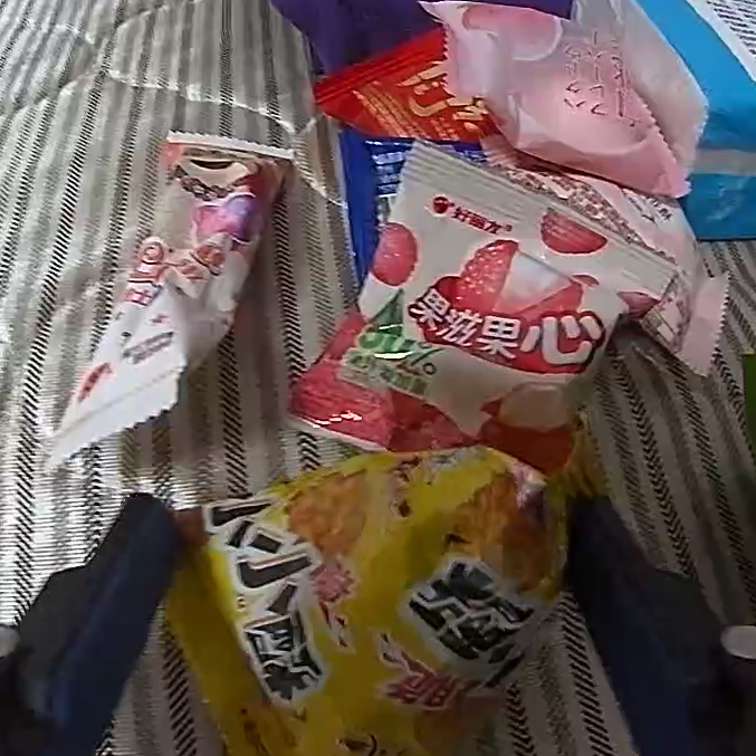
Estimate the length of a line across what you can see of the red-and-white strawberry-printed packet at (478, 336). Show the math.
True span ≈ 5.3 cm
Endpoints: (366, 280), (583, 390)
Span in the image = √((583 - 366)² + (390 - 280)²) = 243 px
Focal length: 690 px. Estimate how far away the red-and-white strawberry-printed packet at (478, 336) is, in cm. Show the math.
Depth = focal length · true span / span in the image = 690 · 5.3 / 243 = 15.0 cm
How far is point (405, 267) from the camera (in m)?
0.151
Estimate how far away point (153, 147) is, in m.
0.205
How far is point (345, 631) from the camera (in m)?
0.094
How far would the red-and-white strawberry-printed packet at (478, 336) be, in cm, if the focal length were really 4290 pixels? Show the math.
Depth = focal length · true span / span in the image = 4290 · 5.3 / 243 = 93.6 cm
